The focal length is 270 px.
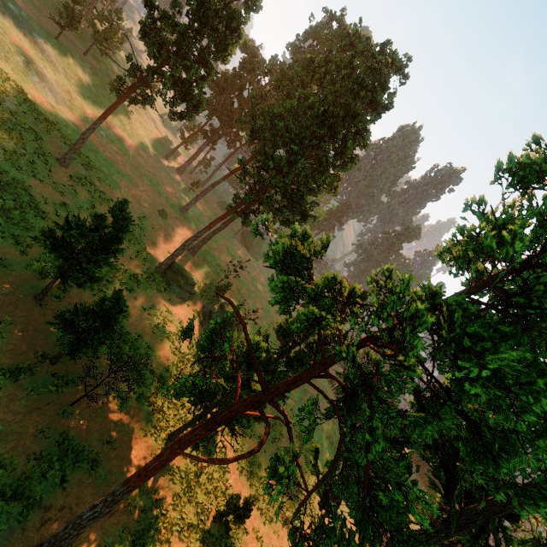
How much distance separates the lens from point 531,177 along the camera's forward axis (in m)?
5.64

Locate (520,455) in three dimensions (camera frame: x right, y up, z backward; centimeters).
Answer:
(413, -304, -456)

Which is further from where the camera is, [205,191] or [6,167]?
[205,191]

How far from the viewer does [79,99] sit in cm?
3628

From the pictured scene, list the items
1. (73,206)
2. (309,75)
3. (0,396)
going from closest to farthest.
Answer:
(0,396) < (73,206) < (309,75)

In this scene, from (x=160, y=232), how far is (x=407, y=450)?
7580cm

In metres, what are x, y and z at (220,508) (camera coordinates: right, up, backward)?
(-3.64, -16.24, -18.94)

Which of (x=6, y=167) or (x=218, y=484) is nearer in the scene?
(x=218, y=484)

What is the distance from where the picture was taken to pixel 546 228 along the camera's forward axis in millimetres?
5586

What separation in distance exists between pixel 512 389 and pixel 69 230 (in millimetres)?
19490

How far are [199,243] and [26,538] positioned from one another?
3358 centimetres

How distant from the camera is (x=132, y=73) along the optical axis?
891 inches

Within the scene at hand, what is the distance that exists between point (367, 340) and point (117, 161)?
41.7 m

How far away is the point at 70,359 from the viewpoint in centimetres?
1390

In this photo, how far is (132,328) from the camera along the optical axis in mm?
22953

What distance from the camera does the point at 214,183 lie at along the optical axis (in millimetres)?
44656

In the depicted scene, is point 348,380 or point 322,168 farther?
point 322,168

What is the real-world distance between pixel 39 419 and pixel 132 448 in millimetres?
5353

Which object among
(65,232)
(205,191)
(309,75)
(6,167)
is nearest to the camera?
(65,232)

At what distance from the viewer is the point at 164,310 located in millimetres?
28422

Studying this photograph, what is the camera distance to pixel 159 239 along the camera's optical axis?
1421 inches

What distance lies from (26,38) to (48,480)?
4533 cm

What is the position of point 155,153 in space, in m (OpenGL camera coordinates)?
(-22.05, 22.53, -51.31)
